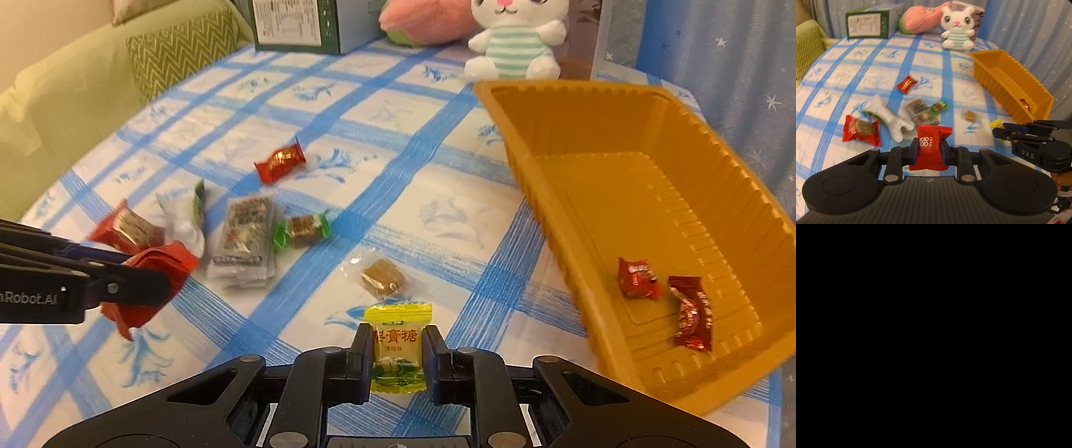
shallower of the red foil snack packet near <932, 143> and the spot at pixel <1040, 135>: The red foil snack packet near <932, 143>.
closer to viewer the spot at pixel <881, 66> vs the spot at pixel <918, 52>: The spot at pixel <881, 66>.
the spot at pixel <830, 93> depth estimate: 9.8 inches.
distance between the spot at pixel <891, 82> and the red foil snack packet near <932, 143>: 8.7 inches.
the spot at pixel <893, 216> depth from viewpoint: 1.4 inches.
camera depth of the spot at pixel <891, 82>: 12.0 inches.
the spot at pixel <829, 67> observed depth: 11.7 inches.
